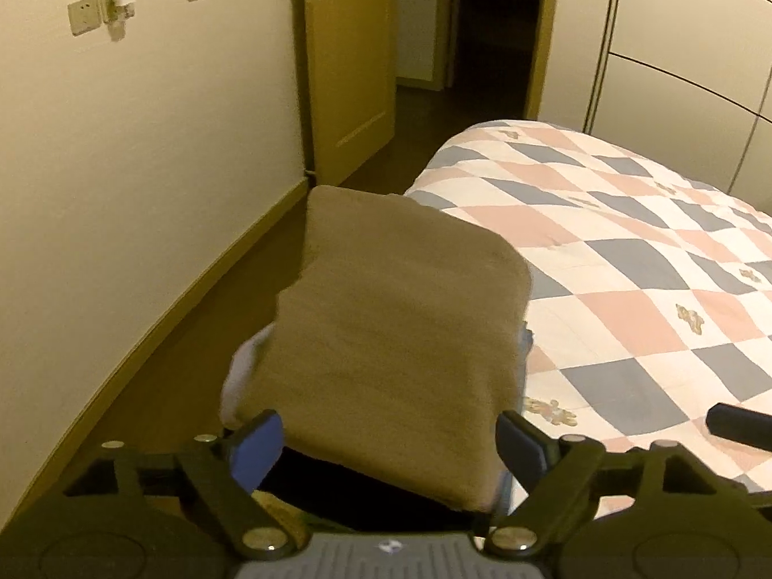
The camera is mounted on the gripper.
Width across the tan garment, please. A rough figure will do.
Side to side, the width of the tan garment is about 0.17 metres.
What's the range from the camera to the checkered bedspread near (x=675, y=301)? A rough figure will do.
The depth of the checkered bedspread is 0.67 metres.
